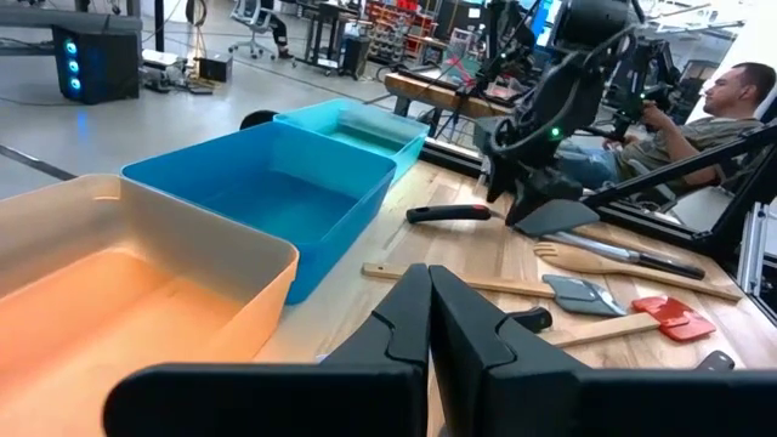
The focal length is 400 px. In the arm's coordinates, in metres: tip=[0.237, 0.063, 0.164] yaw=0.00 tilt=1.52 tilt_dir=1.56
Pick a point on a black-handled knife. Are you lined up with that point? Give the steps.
Black-handled knife: pixel (443, 211)
Going straight down, the gripper lands: below the image
Gap right in the image ≈ 0.085 m
Gap up in the image ≈ 0.392 m
Image right, in the arm's axes = (cos(yaw), sin(yaw)) = (cos(0.00), sin(0.00)) = (1.000, 0.000)
Image up, in the arm's axes = (-sin(yaw), cos(yaw)) = (0.000, 1.000)
Move = gap right × image right + gap up × image up = 0.085 × (1.000, 0.000) + 0.392 × (0.000, 1.000) = (0.085, 0.392) m
Goal = tip + move = (0.237, 0.063) + (0.085, 0.392) = (0.322, 0.455) m
Length of the move = √(0.085² + 0.392²) = 0.401 m
Lined up (within 0.02 m)? 0.401 ≥ 0.02, so no
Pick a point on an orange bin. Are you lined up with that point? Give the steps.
Orange bin: pixel (143, 283)
Going straight down, the gripper lands: below the image
Gap right in the image ≈ -0.176 m
Gap up in the image ≈ 0.171 m
Image right, in the arm's axes = (cos(yaw), sin(yaw)) = (cos(0.00), sin(0.00)) = (1.000, 0.000)
Image up, in the arm's axes = (-sin(yaw), cos(yaw)) = (0.000, 1.000)
Move = gap right × image right + gap up × image up = -0.176 × (1.000, 0.000) + 0.171 × (0.000, 1.000) = (-0.176, 0.171) m
Goal = tip + move = (0.237, 0.063) + (-0.176, 0.171) = (0.061, 0.234) m
Length of the move = √((-0.176)² + 0.171²) = 0.245 m
Lined up (within 0.02 m)? 0.245 ≥ 0.02, so no
